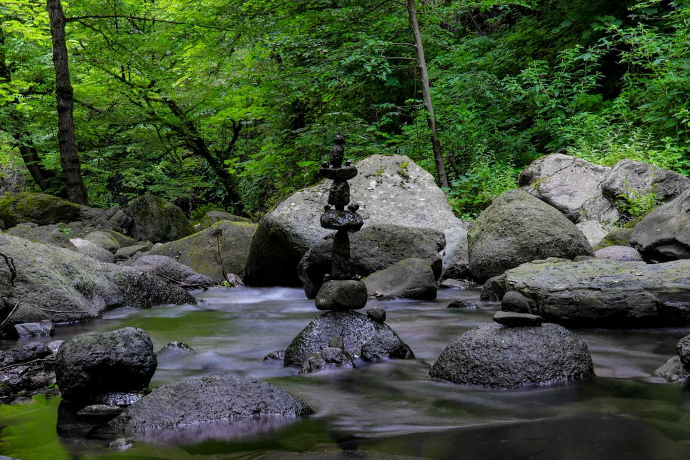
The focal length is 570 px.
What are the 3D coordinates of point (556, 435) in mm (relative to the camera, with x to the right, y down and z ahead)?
(1031, 1003, 2766)

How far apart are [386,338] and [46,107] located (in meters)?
17.0

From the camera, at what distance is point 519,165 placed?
13.2 metres

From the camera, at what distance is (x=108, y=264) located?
772 centimetres

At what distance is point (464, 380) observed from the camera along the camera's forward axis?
3824mm

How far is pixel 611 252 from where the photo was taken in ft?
25.1

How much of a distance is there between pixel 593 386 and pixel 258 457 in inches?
88.9

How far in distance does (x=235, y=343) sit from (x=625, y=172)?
24.0ft

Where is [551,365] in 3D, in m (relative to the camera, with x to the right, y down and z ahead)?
(1.36, 0.89, 3.73)

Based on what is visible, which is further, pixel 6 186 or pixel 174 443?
pixel 6 186

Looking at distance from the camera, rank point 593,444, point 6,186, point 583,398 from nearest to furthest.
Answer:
point 593,444, point 583,398, point 6,186

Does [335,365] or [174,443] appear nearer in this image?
[174,443]

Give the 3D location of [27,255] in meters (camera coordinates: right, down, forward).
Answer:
(-3.55, 0.29, 6.35)

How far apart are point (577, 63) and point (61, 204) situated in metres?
13.3

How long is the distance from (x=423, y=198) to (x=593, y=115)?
4.51 metres

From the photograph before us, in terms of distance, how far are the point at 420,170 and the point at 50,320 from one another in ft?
21.6

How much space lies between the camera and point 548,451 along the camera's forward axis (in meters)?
2.54

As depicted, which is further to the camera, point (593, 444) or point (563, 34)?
point (563, 34)

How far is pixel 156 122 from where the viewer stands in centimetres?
1758

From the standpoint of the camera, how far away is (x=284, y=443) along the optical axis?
9.23 feet

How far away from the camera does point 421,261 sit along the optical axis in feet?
24.7

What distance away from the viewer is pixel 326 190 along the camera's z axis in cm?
929

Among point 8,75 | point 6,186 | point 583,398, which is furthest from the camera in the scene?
point 6,186
